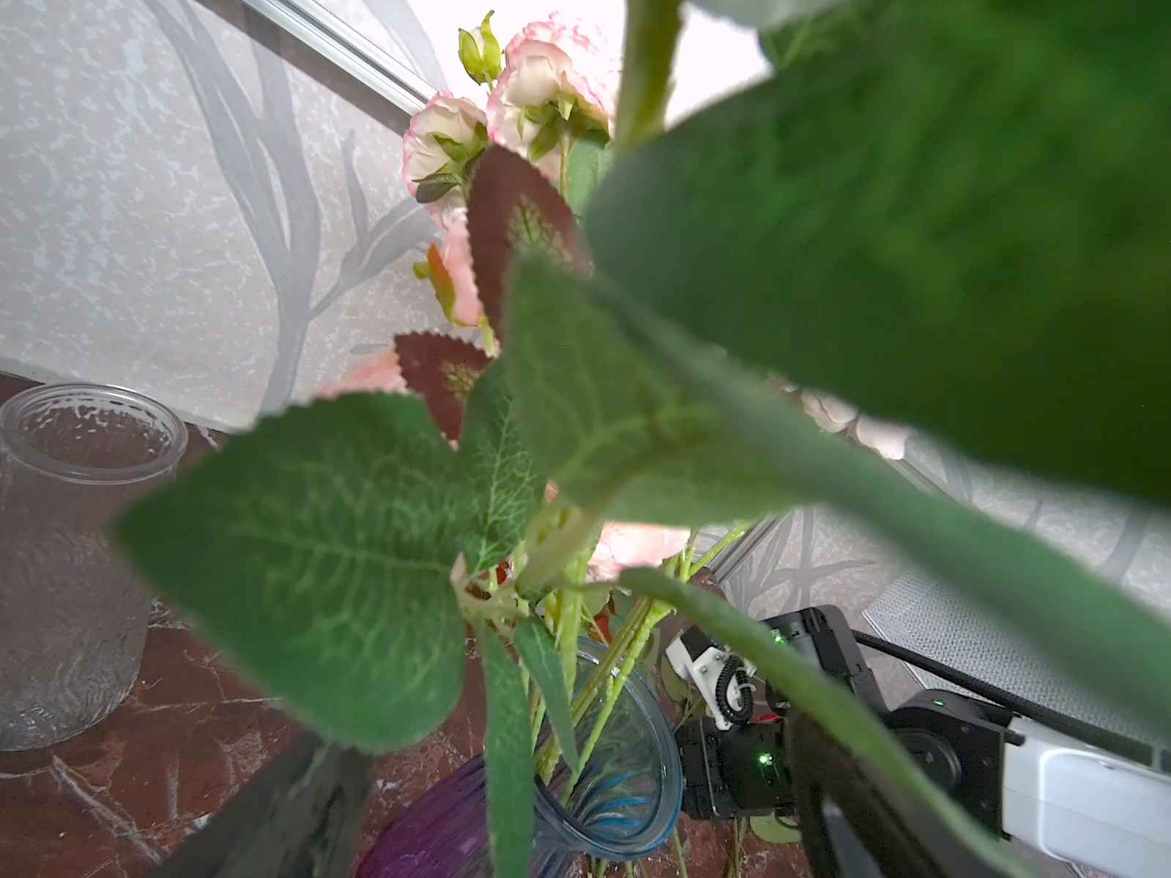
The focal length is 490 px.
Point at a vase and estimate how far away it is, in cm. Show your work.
Location: (50, 629)
Endpoints: (29, 748), (100, 385)
Span in the image = √((100 − 29)² + (748 − 385)²) = 370 px
Physical span ≈ 20.8 cm
Distance from the camera = focal length × physical span / span in the image = 490 × 20.8 / 370 = 27.5 cm
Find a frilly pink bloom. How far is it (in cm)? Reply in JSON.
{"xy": [450, 116], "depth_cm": 29.0}
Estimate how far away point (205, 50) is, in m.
0.409
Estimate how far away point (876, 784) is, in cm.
6.7
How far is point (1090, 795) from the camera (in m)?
0.267
